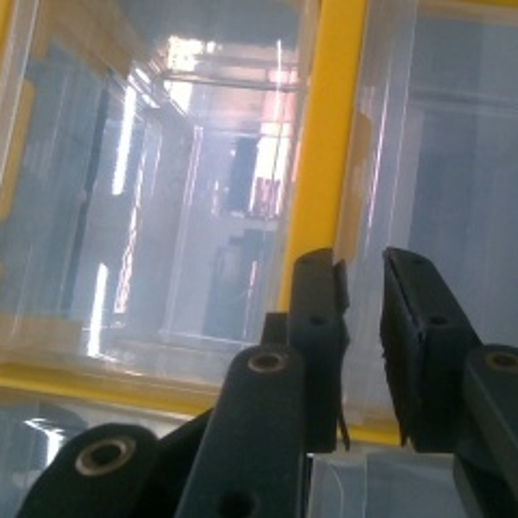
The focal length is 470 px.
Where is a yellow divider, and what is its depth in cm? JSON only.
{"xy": [322, 111], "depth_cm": 10.0}
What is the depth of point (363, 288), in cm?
10.2
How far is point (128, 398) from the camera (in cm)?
9.9
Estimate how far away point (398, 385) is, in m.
0.09
